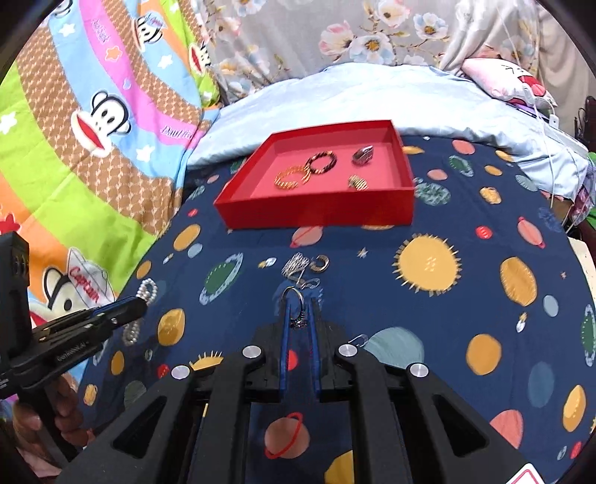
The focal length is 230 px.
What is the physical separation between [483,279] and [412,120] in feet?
1.19

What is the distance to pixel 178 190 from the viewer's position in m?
0.48

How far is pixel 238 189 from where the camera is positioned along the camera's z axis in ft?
1.09

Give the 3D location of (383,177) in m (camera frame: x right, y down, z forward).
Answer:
(0.125, -0.108, 0.314)

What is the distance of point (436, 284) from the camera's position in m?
0.18

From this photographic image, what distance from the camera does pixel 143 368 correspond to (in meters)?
0.20

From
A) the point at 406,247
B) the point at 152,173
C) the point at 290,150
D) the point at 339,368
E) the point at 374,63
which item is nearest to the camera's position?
the point at 339,368

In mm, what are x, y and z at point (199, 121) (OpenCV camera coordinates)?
(-342, -443, 652)

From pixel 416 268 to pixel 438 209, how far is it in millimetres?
97

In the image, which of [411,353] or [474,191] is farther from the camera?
[474,191]

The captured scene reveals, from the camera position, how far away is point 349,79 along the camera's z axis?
79.1 centimetres

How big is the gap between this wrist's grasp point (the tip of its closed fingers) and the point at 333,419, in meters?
0.09

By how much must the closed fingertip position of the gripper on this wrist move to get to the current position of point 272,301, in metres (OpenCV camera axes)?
(-0.027, 0.014, 0.094)

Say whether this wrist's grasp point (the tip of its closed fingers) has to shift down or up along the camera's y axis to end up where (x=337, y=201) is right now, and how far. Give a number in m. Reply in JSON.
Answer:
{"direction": "up", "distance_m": 0.088}

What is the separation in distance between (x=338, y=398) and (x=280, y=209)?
8.89 inches

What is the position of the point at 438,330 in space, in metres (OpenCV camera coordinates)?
(0.115, 0.066, 0.158)

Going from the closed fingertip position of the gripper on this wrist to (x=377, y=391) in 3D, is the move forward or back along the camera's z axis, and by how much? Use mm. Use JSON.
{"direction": "back", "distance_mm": 71}

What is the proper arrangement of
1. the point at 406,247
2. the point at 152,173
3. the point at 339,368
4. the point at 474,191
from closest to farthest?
1. the point at 339,368
2. the point at 406,247
3. the point at 474,191
4. the point at 152,173

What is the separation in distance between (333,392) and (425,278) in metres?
0.17

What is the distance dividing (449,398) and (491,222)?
0.26 m

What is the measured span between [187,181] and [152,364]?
482mm

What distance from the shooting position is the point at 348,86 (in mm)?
701

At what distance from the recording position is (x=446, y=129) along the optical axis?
340mm

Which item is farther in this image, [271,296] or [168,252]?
[168,252]

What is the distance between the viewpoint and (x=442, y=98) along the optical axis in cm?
48.0

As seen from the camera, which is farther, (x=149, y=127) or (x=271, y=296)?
(x=149, y=127)

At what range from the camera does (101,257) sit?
1.072ft
